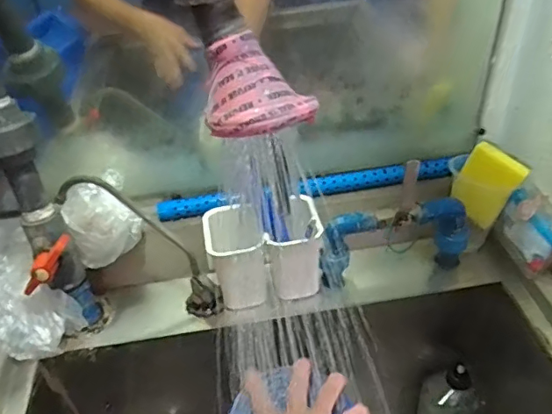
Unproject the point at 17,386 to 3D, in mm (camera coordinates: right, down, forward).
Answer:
(-317, 220, 638)

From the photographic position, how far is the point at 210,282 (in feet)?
2.249

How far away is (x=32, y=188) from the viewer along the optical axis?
23.46 inches

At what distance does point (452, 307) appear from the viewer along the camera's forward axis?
78.1 cm

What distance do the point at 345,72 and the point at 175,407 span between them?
75.7 centimetres

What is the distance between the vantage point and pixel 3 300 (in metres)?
0.675

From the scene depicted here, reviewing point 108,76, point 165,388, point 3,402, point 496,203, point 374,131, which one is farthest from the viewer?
point 108,76

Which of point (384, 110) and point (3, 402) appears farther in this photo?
point (384, 110)

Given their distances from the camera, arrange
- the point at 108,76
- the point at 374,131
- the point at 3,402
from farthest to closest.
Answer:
1. the point at 108,76
2. the point at 374,131
3. the point at 3,402

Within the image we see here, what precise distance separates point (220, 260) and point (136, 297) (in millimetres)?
151

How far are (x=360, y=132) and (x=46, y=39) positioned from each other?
1215 millimetres

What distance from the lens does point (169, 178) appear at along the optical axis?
0.739 meters

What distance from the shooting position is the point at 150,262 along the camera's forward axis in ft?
2.455

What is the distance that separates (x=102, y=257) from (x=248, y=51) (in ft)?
1.544

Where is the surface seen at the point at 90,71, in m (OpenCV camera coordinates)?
(-0.459, -0.336, 1.286)

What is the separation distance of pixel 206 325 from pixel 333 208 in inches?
9.79

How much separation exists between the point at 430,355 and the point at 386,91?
0.419 metres

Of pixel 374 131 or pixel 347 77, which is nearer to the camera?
pixel 347 77

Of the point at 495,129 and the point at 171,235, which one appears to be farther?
the point at 495,129

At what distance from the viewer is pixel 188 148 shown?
2.358 feet

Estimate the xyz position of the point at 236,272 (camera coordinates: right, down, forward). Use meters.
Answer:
(-0.053, 0.088, 0.695)

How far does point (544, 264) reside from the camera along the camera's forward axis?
2.166 ft

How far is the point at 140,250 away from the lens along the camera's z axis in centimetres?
74.0
